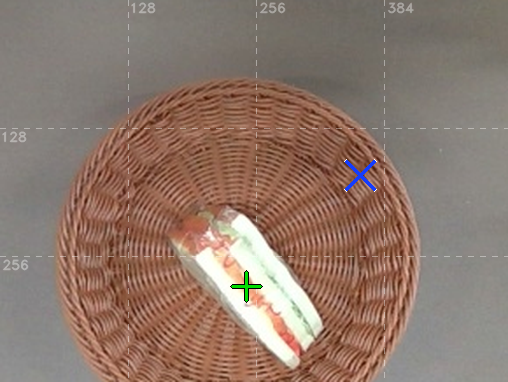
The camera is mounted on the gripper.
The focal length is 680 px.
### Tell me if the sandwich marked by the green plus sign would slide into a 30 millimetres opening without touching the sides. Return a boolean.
false

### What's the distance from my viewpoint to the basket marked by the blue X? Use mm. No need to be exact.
583 millimetres

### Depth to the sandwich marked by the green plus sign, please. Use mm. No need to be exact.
494 millimetres

